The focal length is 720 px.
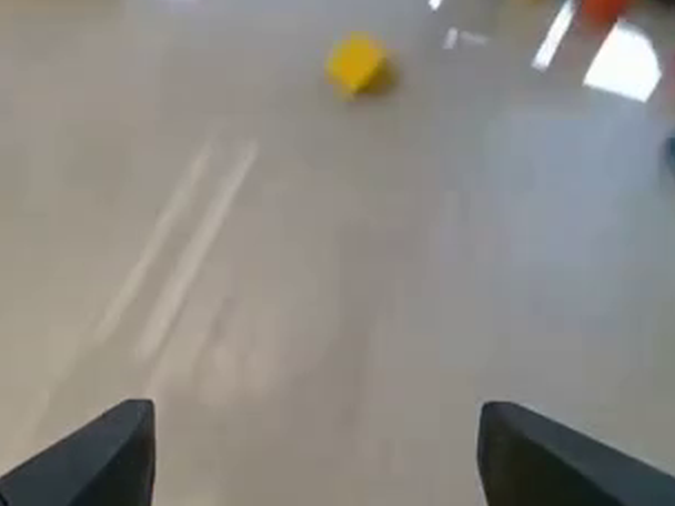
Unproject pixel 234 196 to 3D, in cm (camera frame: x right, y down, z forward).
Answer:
(-5.2, -2.8, 35.7)

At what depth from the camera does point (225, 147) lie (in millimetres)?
379

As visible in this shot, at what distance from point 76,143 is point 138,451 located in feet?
0.989

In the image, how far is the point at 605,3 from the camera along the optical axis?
544mm

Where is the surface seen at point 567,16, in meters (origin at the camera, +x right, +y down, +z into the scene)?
(0.158, -0.165, 0.549)

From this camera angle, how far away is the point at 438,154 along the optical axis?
1.356 feet

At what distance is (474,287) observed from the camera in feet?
1.153

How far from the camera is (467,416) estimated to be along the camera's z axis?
0.302 meters

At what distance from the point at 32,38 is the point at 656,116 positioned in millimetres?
381

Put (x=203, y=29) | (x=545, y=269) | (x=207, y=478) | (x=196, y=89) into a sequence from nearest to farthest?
1. (x=207, y=478)
2. (x=545, y=269)
3. (x=196, y=89)
4. (x=203, y=29)

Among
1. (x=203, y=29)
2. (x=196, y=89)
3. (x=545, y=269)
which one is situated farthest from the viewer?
(x=203, y=29)

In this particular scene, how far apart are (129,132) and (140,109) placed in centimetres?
2.0

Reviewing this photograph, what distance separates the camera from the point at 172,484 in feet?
0.824

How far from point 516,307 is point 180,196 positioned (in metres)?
0.167

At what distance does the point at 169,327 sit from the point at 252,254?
0.058 m

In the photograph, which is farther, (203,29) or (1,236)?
(203,29)

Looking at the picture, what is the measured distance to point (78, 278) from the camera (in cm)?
30.2

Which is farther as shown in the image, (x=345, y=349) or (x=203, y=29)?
(x=203, y=29)

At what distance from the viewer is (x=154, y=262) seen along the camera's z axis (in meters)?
0.317

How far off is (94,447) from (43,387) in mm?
204

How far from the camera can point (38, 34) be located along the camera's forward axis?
0.411 metres

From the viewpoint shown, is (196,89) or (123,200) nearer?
(123,200)

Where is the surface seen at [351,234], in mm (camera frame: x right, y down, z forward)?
(6, -9, 358)
